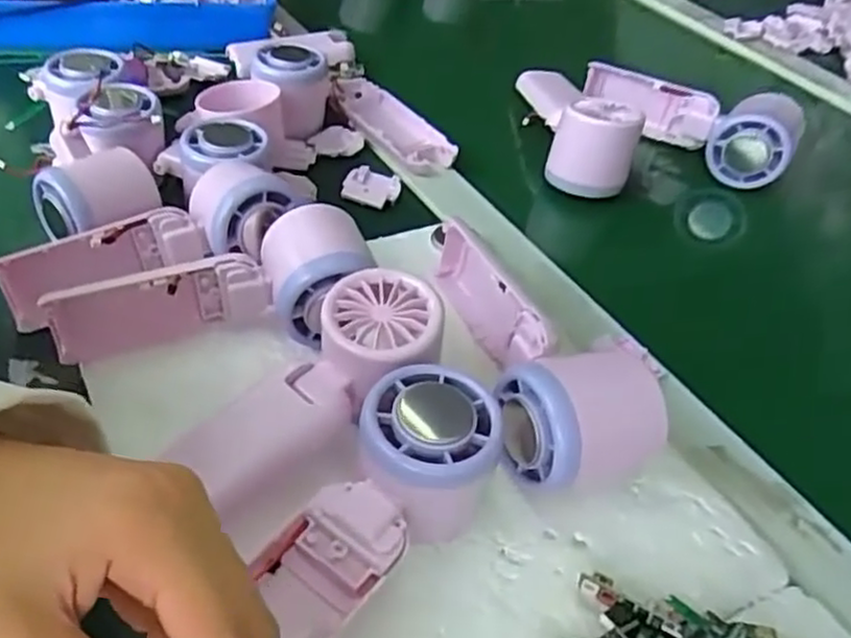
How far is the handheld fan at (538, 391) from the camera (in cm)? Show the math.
Endpoints: (448, 218), (559, 491)
Real span ≈ 14.5 cm
Span in pixels = √((559 − 448)² + (491 − 218)²) = 295 px
Focal length ≈ 720 px
Depth = focal length × real span ÷ span in pixels = 720 × 14.5 ÷ 295 = 35.4 cm
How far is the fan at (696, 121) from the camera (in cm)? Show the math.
Endpoints: (582, 88), (804, 128)
Real span ≈ 17.7 cm
Span in pixels = √((804 − 582)² + (128 − 88)²) = 226 px
Depth = focal length × real span ÷ span in pixels = 720 × 17.7 ÷ 226 = 56.4 cm
